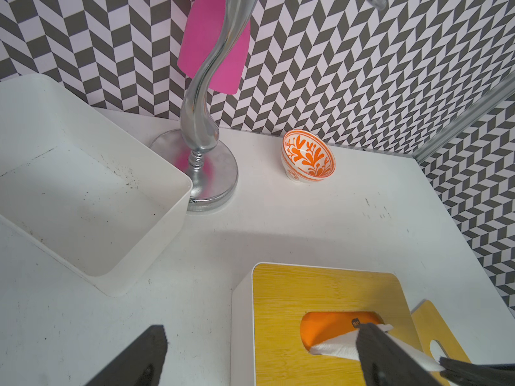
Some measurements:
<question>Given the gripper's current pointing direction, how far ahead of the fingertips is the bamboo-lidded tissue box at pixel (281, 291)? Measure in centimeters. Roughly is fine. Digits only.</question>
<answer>11</answer>
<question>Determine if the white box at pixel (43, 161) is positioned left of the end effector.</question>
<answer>yes</answer>
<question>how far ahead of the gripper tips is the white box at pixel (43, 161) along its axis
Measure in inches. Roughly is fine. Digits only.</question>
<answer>9</answer>
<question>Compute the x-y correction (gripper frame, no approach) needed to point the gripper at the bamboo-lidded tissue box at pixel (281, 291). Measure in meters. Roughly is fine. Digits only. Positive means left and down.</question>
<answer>(-0.03, 0.09)</answer>
